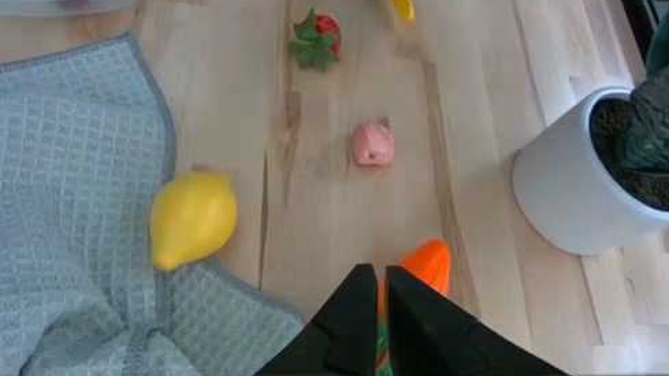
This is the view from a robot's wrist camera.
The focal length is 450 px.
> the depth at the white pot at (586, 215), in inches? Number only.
11.2
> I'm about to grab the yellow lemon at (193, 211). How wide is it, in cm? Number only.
4.1
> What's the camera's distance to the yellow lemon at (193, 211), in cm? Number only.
22.2
